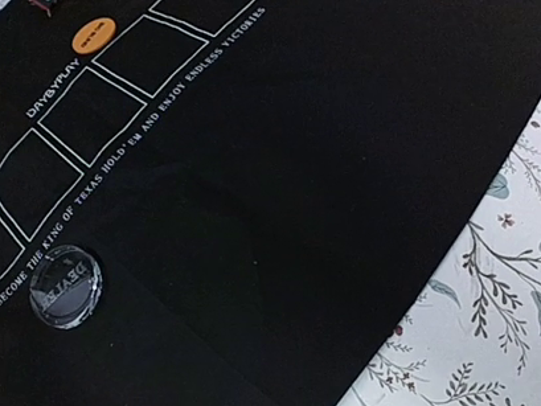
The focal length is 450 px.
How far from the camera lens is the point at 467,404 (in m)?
0.223

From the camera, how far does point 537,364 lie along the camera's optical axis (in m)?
0.222

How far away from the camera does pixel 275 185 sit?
0.302m

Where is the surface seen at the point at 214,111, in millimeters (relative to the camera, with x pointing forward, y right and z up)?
(339, -42, 70)

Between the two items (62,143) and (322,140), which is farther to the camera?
(62,143)

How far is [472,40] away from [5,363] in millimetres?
439

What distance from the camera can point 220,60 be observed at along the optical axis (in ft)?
1.187

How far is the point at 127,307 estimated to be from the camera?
28.5 centimetres

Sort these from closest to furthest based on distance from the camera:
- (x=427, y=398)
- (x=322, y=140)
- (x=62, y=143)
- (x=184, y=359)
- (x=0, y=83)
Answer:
(x=427, y=398) < (x=184, y=359) < (x=322, y=140) < (x=62, y=143) < (x=0, y=83)

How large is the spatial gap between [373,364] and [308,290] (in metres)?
0.059

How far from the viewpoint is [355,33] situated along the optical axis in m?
0.347

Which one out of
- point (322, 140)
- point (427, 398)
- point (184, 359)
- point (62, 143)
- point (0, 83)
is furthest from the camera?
point (0, 83)

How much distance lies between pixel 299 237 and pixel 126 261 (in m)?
0.121

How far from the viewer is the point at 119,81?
1.234 ft

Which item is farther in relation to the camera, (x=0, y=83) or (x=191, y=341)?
(x=0, y=83)

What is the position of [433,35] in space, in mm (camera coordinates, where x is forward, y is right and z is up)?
(333, 130, 138)

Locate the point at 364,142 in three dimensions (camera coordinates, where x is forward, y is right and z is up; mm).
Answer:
(303, 64, 42)

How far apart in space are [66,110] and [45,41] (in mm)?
125

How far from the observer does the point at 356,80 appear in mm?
327

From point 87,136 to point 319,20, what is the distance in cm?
21.7

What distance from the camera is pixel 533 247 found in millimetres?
251

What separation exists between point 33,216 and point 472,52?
375 millimetres

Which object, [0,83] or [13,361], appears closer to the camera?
[13,361]
